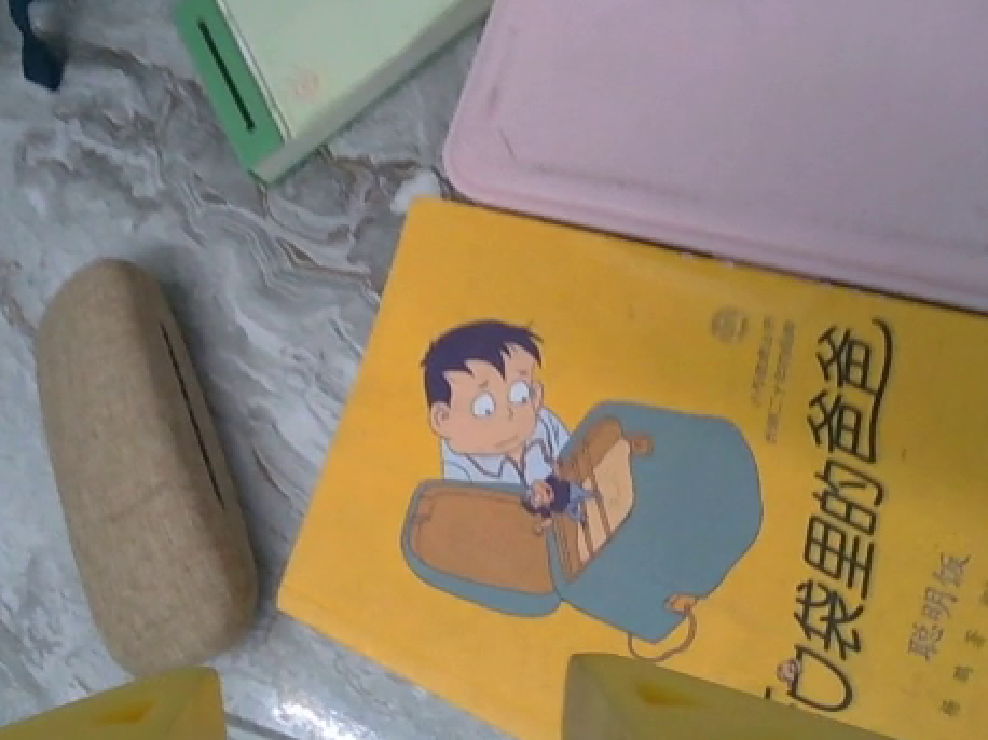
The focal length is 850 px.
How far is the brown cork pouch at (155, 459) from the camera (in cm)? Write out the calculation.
Real size ≈ 6.2 cm
Endpoints: (56, 484), (221, 444)
Size in pixels = √((221 - 56)² + (484 - 444)²) = 170 px
Depth = focal length · real size / size in pixels = 850 · 6.2 / 170 = 31.0 cm
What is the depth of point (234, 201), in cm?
33.7
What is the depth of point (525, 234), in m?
0.255
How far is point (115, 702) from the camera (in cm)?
8.2
